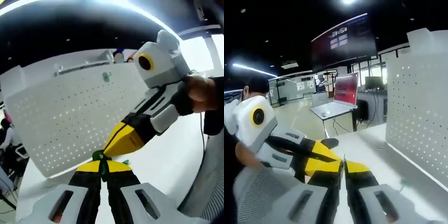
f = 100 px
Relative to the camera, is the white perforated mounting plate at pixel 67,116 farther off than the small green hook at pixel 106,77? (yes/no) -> No.
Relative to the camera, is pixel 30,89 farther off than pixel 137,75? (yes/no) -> No.
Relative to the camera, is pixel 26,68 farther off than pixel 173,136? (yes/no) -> Yes.
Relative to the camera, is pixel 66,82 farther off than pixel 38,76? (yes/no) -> No.
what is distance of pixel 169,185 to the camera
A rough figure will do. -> Roughly 18 centimeters.
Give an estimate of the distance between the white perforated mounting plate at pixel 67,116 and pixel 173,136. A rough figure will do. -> Roughly 45 centimeters.
